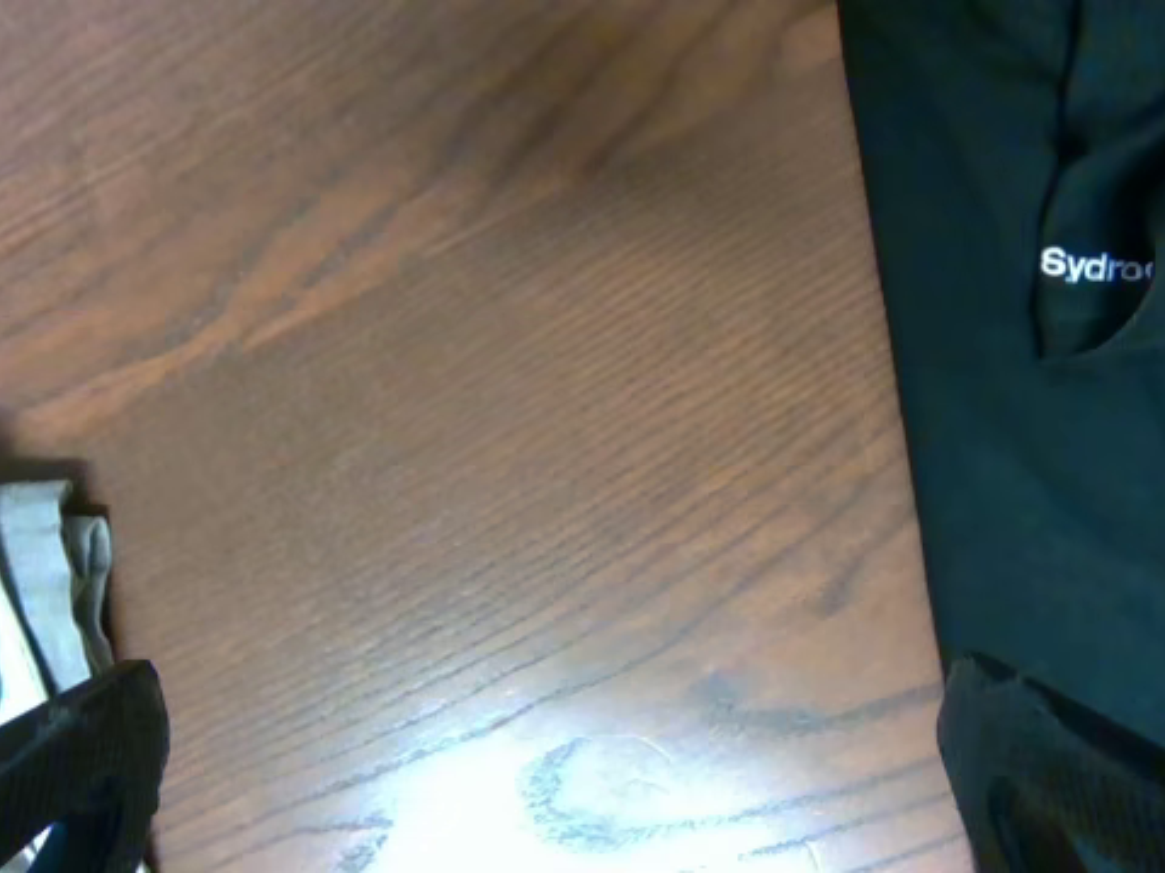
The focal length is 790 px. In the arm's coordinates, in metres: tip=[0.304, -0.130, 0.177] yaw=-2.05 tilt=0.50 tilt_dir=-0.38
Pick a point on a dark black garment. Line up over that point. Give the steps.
Dark black garment: pixel (1095, 134)
Going straight down, the gripper lands at: (576, 568)
Offset right in the picture ~ 0.173 m
Offset up in the picture ~ 0.147 m
Picture right, in the arm's axes = (cos(yaw), sin(yaw)) = (cos(-2.05), sin(-2.05)) = (-0.461, -0.887)
Picture up, in the arm's axes = (-sin(yaw), cos(yaw)) = (0.887, -0.461)
Move = offset right * picture right + offset up * picture up = 0.173 * (-0.461, -0.887) + 0.147 * (0.887, -0.461) = (0.051, -0.221) m
Goal = tip + move = (0.304, -0.130) + (0.051, -0.221) = (0.355, -0.351) m
Distance to move = sqrt(0.051**2 + (-0.221)**2) = 0.227 m
Lined up before moving (within 0.02 m)? 0.227 >= 0.02, so no
